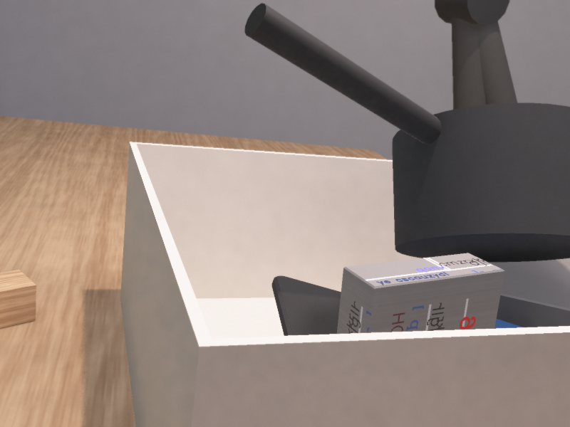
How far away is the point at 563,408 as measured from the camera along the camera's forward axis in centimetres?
30.4

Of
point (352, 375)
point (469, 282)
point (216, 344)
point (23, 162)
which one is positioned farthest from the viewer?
point (23, 162)

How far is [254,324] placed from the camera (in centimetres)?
61.9

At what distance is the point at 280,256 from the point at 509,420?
40.0 cm

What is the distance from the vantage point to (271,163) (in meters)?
0.637

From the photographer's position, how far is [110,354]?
534mm

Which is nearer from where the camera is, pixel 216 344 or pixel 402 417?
pixel 216 344

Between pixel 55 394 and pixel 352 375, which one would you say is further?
pixel 55 394

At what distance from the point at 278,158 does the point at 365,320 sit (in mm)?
355

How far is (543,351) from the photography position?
11.31 inches

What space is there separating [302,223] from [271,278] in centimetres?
7.2

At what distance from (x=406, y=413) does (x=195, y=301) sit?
108 millimetres

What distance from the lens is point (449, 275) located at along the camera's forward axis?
319 millimetres

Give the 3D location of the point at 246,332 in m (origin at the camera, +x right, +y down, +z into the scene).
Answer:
(-0.038, 0.119, 0.599)

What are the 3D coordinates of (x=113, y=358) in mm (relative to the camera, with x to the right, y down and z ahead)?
(-150, 127, 529)

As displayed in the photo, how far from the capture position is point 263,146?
5.378 feet

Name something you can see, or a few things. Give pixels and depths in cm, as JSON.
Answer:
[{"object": "pot", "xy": [454, 160], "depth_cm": 44.5}]

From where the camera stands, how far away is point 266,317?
63.7cm
